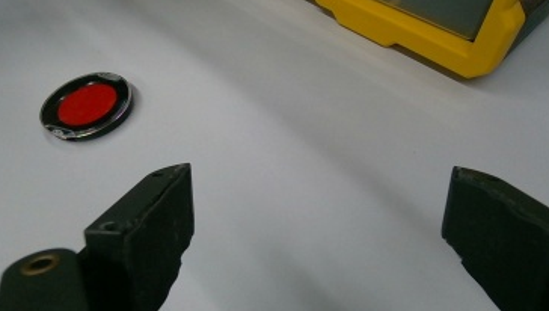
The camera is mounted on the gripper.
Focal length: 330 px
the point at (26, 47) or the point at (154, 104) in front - the point at (154, 104)
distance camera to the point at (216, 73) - 26 cm
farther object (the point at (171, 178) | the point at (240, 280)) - the point at (240, 280)
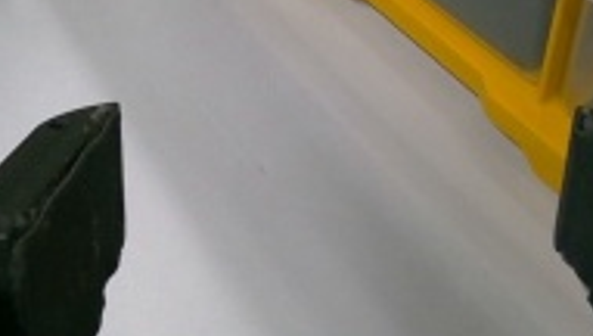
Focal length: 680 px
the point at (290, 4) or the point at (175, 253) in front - the point at (175, 253)
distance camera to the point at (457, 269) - 23 cm
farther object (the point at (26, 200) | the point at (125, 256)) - the point at (125, 256)
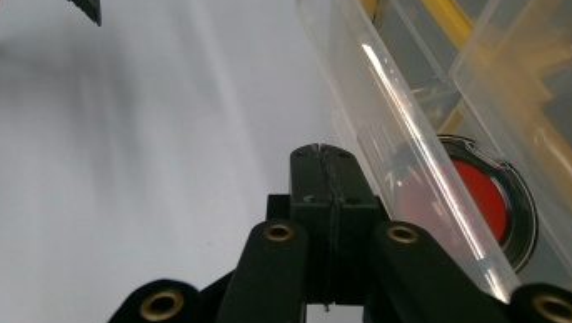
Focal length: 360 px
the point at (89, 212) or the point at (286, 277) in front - the point at (286, 277)
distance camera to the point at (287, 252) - 7 cm
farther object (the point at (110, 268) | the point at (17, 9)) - the point at (17, 9)
